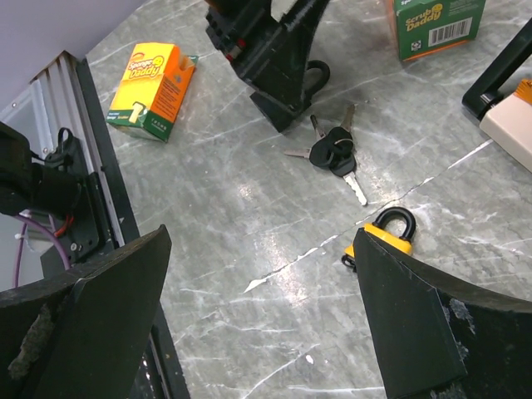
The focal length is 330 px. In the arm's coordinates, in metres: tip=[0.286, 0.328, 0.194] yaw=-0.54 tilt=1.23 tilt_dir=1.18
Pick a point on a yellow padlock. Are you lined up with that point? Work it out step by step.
Yellow padlock: at (403, 214)
Going straight down, the gripper lands at: (341, 273)
Gap right in the image ≈ 0.060 m
Gap up in the image ≈ 0.049 m
Image right, in the arm's axes = (cos(yaw), sin(yaw)) = (cos(-0.54), sin(-0.54)) = (0.858, -0.514)
Image up, in the arm's axes = (-sin(yaw), cos(yaw)) = (0.514, 0.858)
Move = gap right × image right + gap up × image up = 0.060 × (0.858, -0.514) + 0.049 × (0.514, 0.858) = (0.077, 0.011) m
New position = tip + move = (0.286, 0.328) + (0.077, 0.011) = (0.363, 0.339) m
Distance to move = √(0.077² + 0.011²) = 0.078 m
Lined up (within 0.02 m)? 0.078 ≥ 0.02, so no
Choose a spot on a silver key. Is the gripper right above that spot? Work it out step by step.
Silver key: at (350, 178)
Going straight down, the gripper lands at: (341, 273)
Gap right in the image ≈ 0.015 m
Gap up in the image ≈ 0.092 m
Image right, in the arm's axes = (cos(yaw), sin(yaw)) = (cos(-0.54), sin(-0.54)) = (0.858, -0.514)
Image up, in the arm's axes = (-sin(yaw), cos(yaw)) = (0.514, 0.858)
Move = gap right × image right + gap up × image up = 0.015 × (0.858, -0.514) + 0.092 × (0.514, 0.858) = (0.060, 0.071) m
New position = tip + move = (0.286, 0.328) + (0.060, 0.071) = (0.346, 0.399) m
Distance to move = √(0.060² + 0.071²) = 0.093 m
Lined up (within 0.02 m)? 0.093 ≥ 0.02, so no
